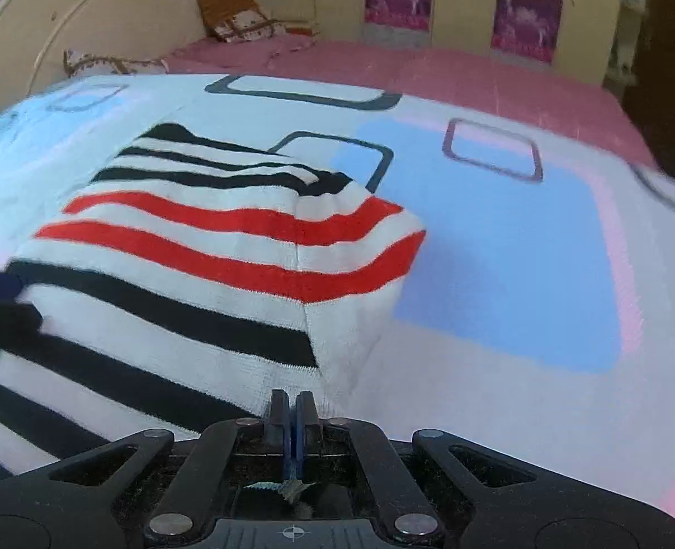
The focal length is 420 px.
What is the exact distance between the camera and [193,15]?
1.517 metres

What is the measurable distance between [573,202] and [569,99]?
55.76 inches

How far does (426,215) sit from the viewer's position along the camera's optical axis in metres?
0.306

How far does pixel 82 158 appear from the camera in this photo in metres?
0.351

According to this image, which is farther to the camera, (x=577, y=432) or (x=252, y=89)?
(x=252, y=89)

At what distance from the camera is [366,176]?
343 millimetres

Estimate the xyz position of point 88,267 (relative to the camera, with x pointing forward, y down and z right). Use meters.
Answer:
(0.186, -0.006, -0.125)

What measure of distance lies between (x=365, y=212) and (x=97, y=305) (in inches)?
6.17

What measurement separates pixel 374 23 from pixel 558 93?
1.268 m

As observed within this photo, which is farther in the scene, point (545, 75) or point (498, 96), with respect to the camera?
point (545, 75)

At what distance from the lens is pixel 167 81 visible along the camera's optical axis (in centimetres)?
52.6

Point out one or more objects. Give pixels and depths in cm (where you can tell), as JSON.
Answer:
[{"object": "white knitted garment", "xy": [227, 252]}, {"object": "bed cover", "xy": [518, 252], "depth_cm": 28.3}, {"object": "curved headboard", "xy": [99, 0], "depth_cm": 99.6}]

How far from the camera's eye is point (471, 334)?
0.227 metres

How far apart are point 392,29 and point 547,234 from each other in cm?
237.5

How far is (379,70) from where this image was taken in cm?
147.1

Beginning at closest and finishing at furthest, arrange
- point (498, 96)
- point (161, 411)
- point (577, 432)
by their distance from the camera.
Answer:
point (161, 411) < point (577, 432) < point (498, 96)

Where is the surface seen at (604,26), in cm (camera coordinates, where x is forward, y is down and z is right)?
(174.5, -145.6, 157.9)

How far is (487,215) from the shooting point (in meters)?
0.314
